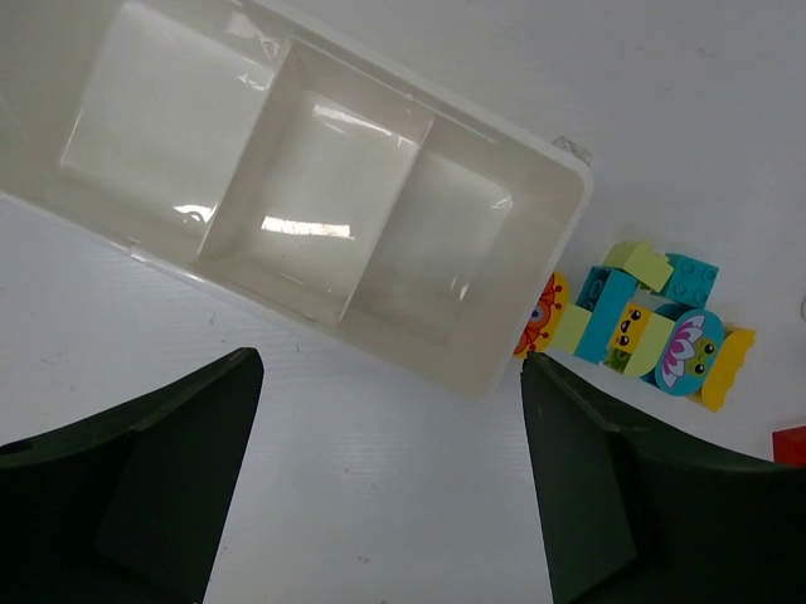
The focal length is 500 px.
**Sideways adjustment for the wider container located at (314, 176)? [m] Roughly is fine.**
I'd say 0.06 m left.

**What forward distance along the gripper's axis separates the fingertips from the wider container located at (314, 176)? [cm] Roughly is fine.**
About 20 cm, forward only.

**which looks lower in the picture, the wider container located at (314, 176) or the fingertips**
The fingertips are lower in the picture.

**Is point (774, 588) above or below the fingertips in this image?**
Point (774, 588) appears below the fingertips in the image.

